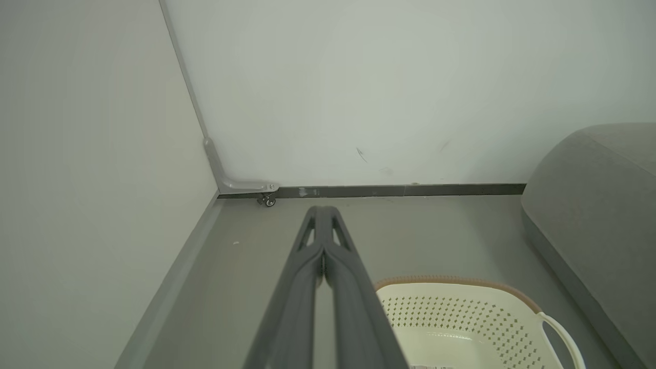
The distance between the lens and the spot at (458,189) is 866 millimetres.
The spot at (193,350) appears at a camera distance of 514 millimetres.
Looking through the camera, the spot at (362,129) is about 764 millimetres away.
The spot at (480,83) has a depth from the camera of 668 millimetres.
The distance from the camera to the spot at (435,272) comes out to 630 millimetres.
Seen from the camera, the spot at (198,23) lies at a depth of 624 millimetres.
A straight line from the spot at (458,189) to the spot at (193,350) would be 878 millimetres long.
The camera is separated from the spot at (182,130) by 662 millimetres.
